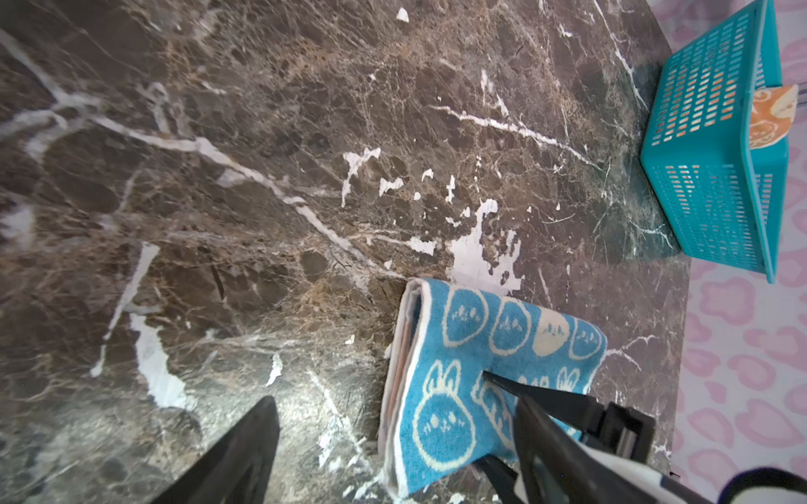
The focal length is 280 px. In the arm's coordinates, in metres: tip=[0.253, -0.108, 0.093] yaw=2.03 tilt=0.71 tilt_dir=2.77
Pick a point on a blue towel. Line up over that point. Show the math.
Blue towel: at (463, 331)
Where the gripper would land: (310, 342)
Gap right in the image: about 0.103 m
Gap up in the image: about -0.004 m
Image right, in the arm's axes = (cos(yaw), sin(yaw)) = (cos(2.03), sin(2.03)) = (-0.443, 0.896)
Image up, in the arm's axes = (-sin(yaw), cos(yaw)) = (-0.896, -0.443)
Move = gap right * image right + gap up * image up = 0.103 * (-0.443, 0.896) + (-0.004) * (-0.896, -0.443) = (-0.042, 0.094) m
New position = tip + move = (0.253, -0.108) + (-0.042, 0.094) = (0.211, -0.014) m
Distance to move = sqrt((-0.042)^2 + 0.094^2) = 0.103 m
Lined up already (within 0.02 m)? 0.103 >= 0.02, so no
